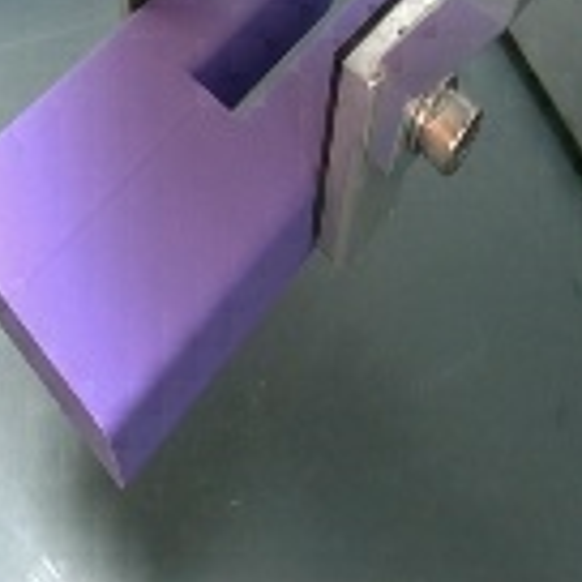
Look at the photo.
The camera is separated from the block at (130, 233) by 12.1 cm.
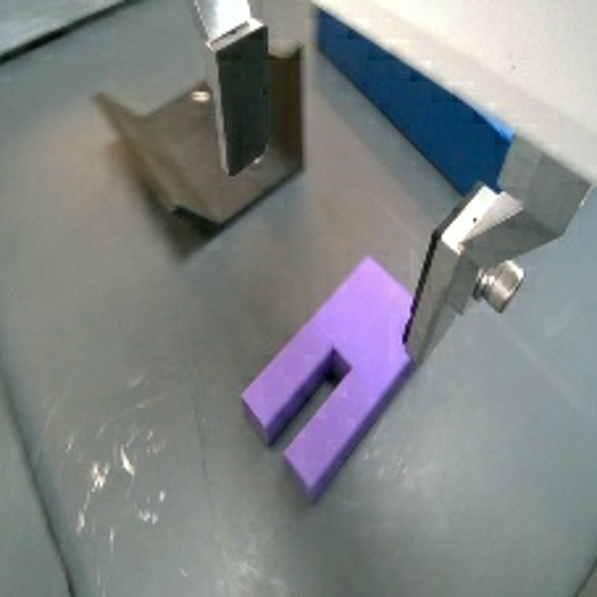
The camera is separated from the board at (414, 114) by 31.5 cm.
